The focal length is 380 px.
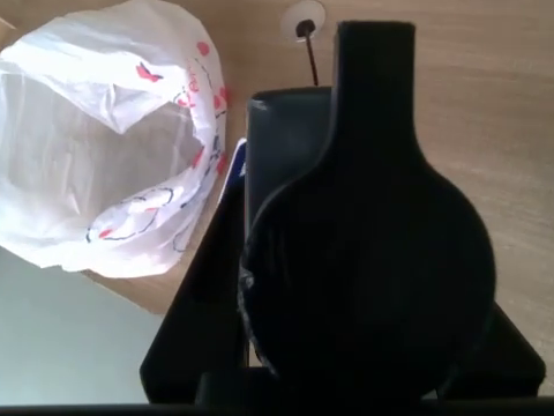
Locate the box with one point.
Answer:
[286,150]

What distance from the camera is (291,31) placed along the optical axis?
0.471m

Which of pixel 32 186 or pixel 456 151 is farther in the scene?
pixel 32 186

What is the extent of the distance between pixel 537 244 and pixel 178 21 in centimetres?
45.8

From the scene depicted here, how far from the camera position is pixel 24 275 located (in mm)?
1605

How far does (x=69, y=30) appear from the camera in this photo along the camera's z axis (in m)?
0.413

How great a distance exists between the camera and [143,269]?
420 mm

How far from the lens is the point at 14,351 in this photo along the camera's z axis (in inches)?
58.34

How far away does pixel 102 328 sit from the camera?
1.387 m

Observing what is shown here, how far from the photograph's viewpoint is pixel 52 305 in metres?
1.498

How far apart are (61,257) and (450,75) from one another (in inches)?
17.13

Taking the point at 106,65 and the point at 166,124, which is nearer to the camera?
the point at 106,65

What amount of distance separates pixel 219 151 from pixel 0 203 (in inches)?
10.30

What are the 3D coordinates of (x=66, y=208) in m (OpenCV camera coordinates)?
(-0.270, 0.001, 0.484)

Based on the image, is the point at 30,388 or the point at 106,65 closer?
the point at 106,65

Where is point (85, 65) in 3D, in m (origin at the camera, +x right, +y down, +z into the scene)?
(-0.201, -0.151, 0.397)

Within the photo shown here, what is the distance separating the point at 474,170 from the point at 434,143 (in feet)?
0.149

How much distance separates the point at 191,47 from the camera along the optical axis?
1.439 ft
